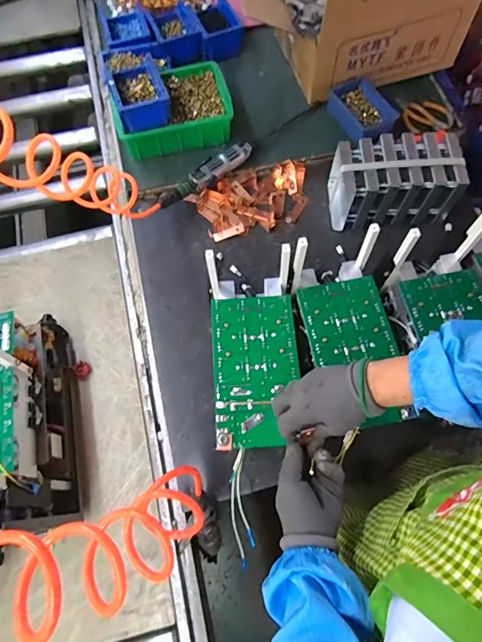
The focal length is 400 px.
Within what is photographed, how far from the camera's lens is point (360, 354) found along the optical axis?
23.41 inches

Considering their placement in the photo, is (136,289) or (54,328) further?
(136,289)

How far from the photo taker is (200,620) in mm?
610

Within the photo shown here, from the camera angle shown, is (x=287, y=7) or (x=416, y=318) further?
(x=287, y=7)

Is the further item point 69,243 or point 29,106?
point 29,106

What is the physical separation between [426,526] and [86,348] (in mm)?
625

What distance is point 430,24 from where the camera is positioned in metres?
0.854

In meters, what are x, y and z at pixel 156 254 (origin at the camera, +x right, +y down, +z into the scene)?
(-0.173, -0.137, 0.827)

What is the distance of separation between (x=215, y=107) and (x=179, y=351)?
54.0cm

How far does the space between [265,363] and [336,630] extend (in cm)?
31.9

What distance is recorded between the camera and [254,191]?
0.875 meters

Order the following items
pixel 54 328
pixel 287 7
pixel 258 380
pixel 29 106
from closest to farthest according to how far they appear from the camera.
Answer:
1. pixel 258 380
2. pixel 54 328
3. pixel 287 7
4. pixel 29 106

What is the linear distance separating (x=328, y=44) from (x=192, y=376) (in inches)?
28.16

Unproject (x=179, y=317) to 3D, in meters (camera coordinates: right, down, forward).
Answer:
(-0.118, -0.008, 0.777)

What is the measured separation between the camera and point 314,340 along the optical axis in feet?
1.989

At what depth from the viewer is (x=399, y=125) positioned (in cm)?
92.4

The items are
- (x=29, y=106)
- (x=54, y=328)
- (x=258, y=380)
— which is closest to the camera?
(x=258, y=380)

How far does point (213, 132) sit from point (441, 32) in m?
0.542

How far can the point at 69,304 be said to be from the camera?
31.49 inches

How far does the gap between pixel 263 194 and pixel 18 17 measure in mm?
938

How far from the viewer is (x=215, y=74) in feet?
3.004

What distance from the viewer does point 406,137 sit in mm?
775

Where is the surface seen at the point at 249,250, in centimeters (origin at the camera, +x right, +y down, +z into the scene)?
(1.8, -14.3, 82.5)
